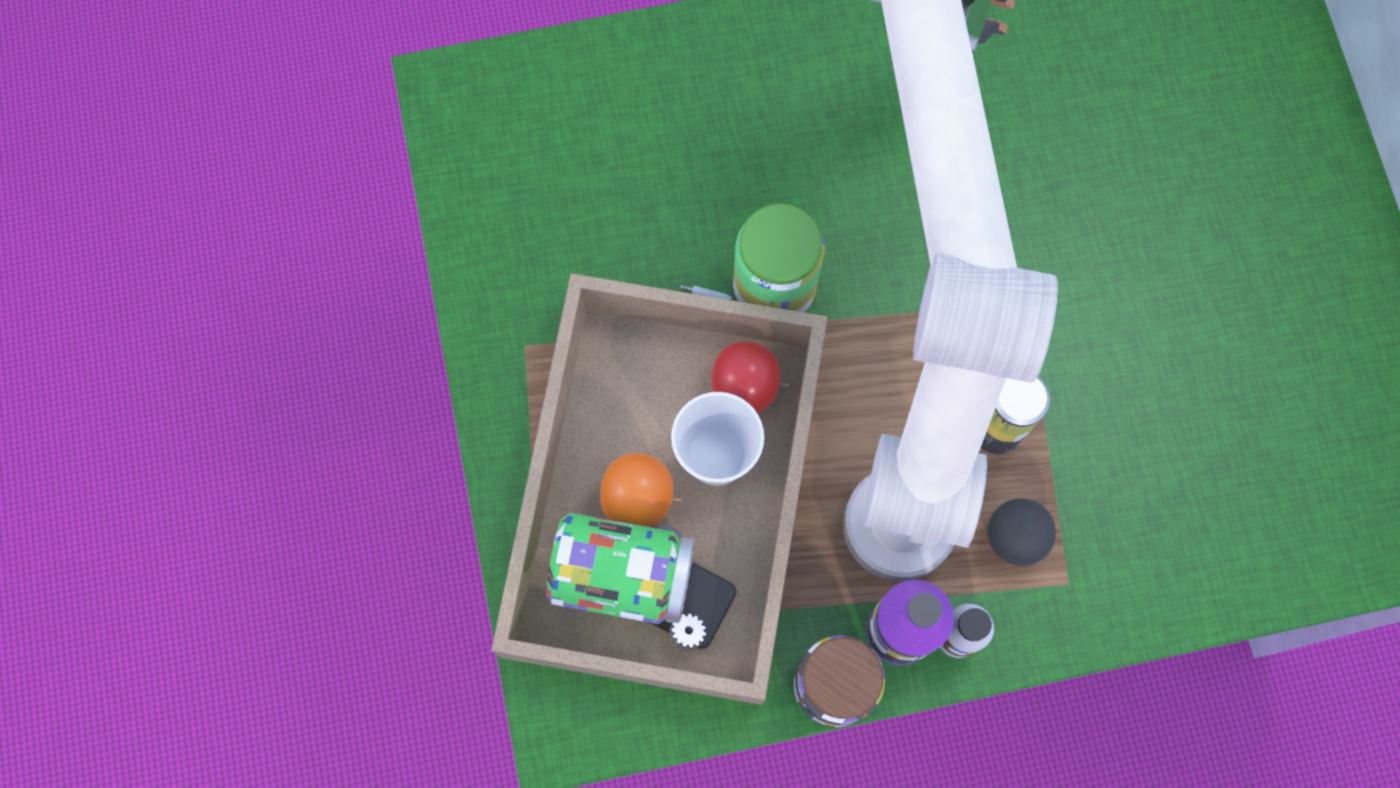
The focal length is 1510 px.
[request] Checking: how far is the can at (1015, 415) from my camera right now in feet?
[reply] roughly 4.6 ft
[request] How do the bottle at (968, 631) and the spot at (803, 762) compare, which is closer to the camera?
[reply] the bottle at (968, 631)
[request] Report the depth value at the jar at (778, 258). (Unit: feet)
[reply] roughly 4.8 ft
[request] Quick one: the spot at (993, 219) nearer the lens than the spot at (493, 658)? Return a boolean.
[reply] true
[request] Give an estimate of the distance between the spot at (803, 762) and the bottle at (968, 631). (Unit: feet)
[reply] roughly 2.9 ft
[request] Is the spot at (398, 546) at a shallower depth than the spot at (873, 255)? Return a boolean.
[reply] false
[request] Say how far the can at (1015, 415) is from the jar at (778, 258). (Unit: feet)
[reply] roughly 0.9 ft
